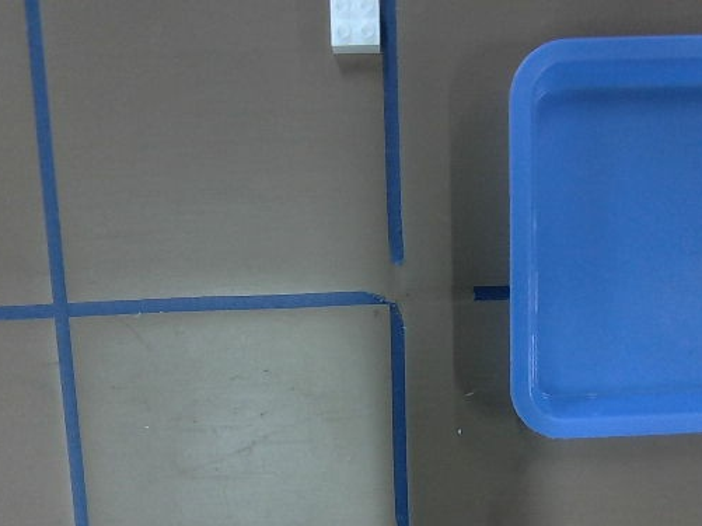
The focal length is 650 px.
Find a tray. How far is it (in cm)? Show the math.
Pixel: (671, 157)
Edge pixels: (671, 37), (671, 432)
Span in pixels = 432 - 37 = 395 px
Real span ~ 25.8 cm
Depth = focal length * real span / span in pixels = 650 * 25.8 / 395 = 42.5 cm
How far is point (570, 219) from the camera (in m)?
0.464
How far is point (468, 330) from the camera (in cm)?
47.2
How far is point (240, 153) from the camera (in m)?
0.448
